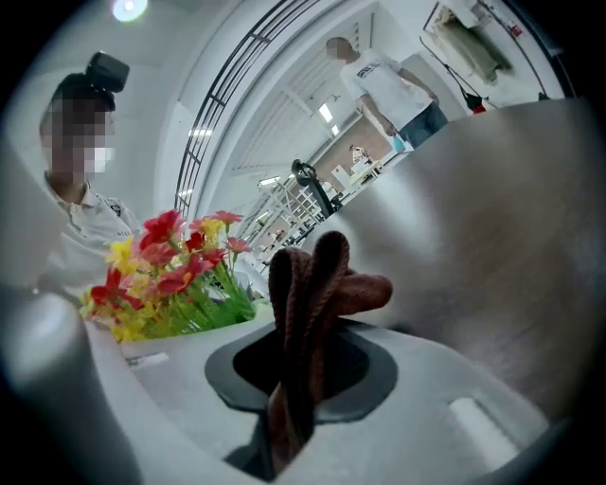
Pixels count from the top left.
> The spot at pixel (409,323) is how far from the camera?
94 mm
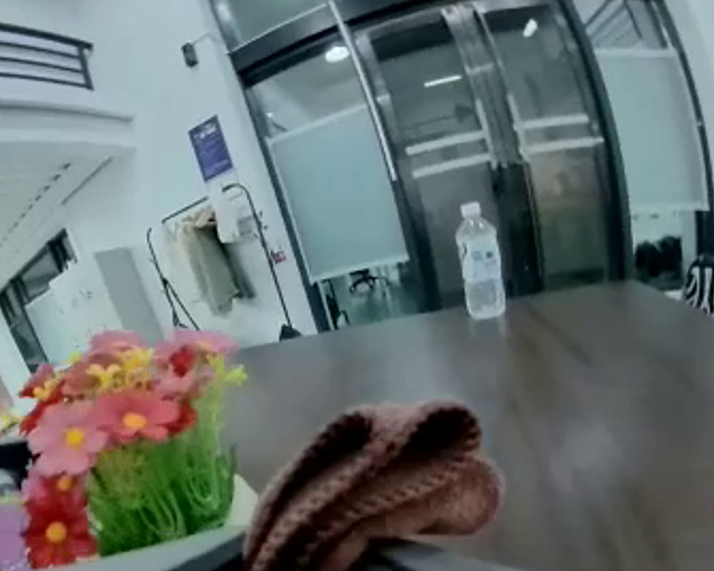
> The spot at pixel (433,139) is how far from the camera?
2355 mm
